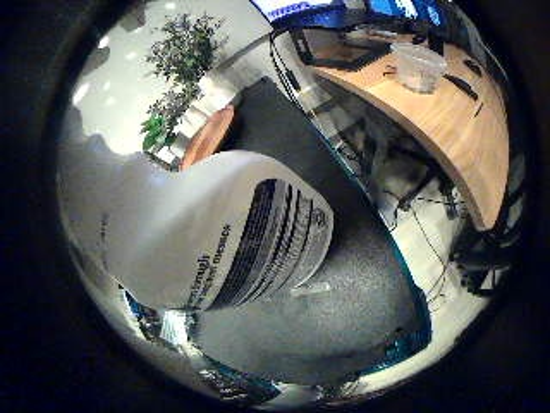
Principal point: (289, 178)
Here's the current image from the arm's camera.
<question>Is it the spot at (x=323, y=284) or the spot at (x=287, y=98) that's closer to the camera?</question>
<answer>spot at (x=323, y=284)</answer>
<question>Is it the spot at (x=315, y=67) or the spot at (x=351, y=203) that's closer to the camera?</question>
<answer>spot at (x=351, y=203)</answer>
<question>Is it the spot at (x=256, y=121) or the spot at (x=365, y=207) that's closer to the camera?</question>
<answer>spot at (x=365, y=207)</answer>
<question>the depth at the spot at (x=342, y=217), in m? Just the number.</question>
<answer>0.133</answer>
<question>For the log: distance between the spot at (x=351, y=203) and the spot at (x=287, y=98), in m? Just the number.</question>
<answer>0.279</answer>
